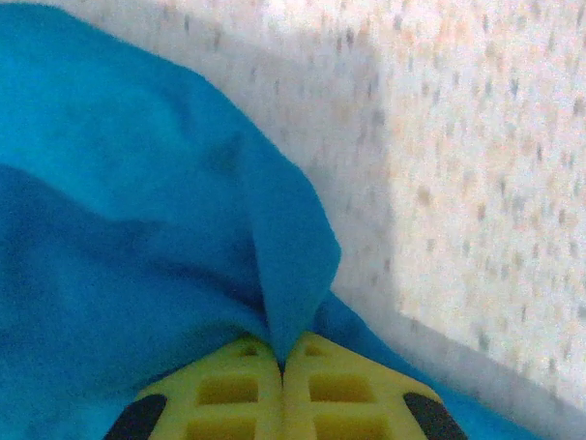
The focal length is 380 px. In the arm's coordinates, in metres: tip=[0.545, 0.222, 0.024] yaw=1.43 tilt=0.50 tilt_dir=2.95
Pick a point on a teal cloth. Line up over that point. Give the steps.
Teal cloth: pixel (144, 232)
Where the gripper would land: (283, 347)
Gap right in the picture ≈ -0.034 m
Gap up in the picture ≈ 0.029 m
Picture right, in the arm's axes = (cos(yaw), sin(yaw)) = (cos(1.43), sin(1.43)) = (0.140, 0.990)
Picture up, in the arm's axes = (-sin(yaw), cos(yaw)) = (-0.990, 0.140)
Move = gap right × picture right + gap up × picture up = -0.034 × (0.140, 0.990) + 0.029 × (-0.990, 0.140) = (-0.033, -0.030) m
Target = tip + move = (0.545, 0.222) + (-0.033, -0.030) = (0.512, 0.192) m
Length of the move = √((-0.033)² + (-0.030)²) = 0.045 m
Lined up before the move (within 0.02 m)? 0.045 ≥ 0.02, so no
